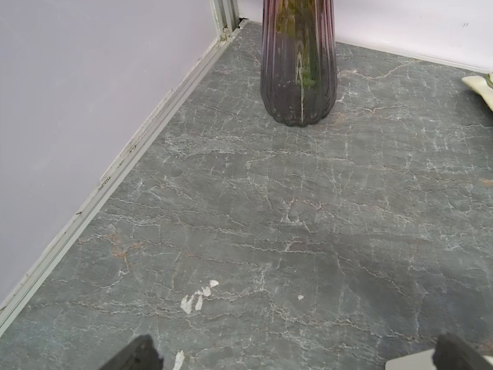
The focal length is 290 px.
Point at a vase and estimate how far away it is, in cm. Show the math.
Location: (298, 53)
Edges: (263, 33), (334, 33)
Span in pixels = 334 − 263 = 71 px
Real span ≈ 7.8 cm
Depth = focal length × real span / span in pixels = 290 × 7.8 / 71 = 31.9 cm
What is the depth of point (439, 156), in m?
0.35
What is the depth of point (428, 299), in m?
0.27
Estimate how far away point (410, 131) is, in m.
0.37
